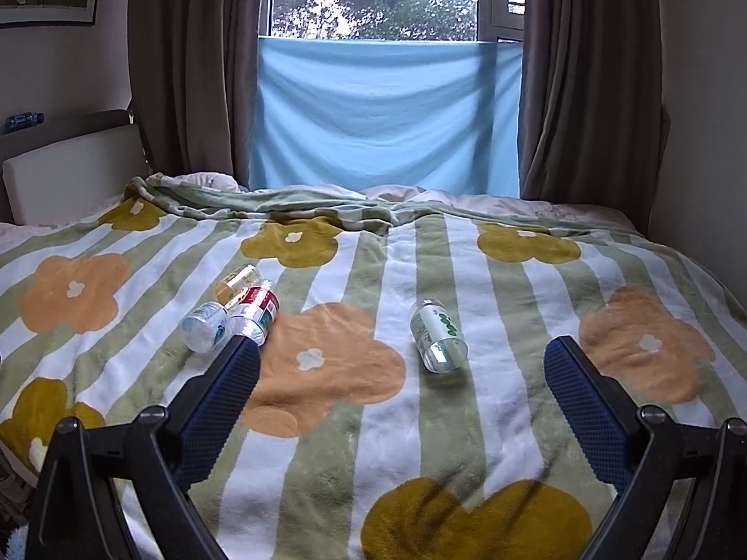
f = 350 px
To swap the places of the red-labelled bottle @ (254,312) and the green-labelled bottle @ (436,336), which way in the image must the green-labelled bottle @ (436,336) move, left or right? left
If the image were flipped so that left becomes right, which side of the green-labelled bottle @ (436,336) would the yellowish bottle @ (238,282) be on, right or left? right
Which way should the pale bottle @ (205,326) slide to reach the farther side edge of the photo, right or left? right
